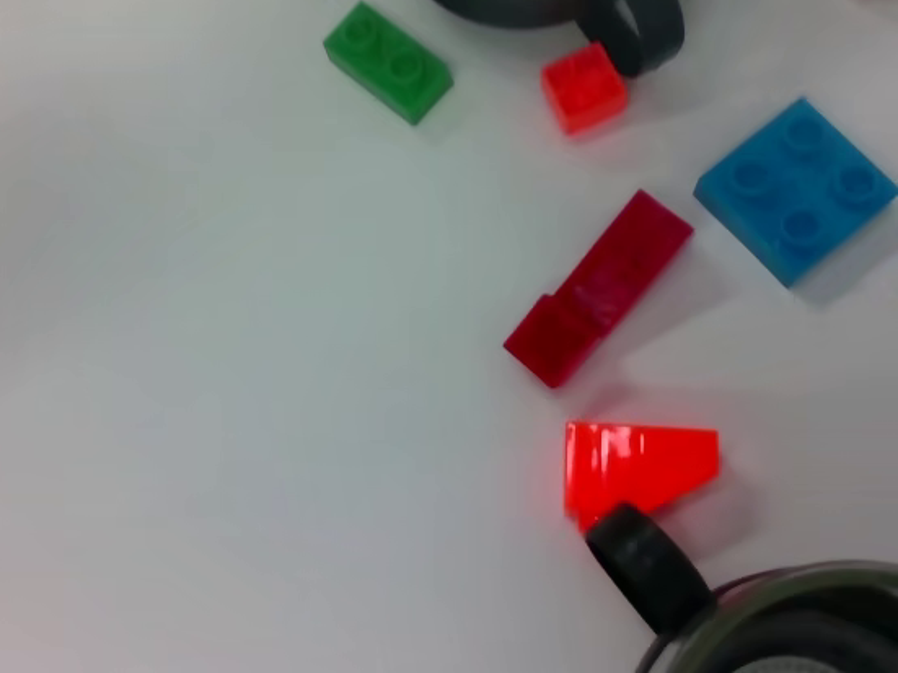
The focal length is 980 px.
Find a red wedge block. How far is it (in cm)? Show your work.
Pixel: (646, 468)
Opposite edges: (566, 476), (711, 479)
Size in pixels = √((711 − 566)² + (479 − 476)²) = 145 px
True size ≈ 3.0 cm
Depth = focal length × true size ÷ size in pixels = 980 × 3.0 ÷ 145 = 20.3 cm
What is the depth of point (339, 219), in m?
0.258
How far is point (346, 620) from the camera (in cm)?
22.8
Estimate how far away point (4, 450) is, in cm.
25.5
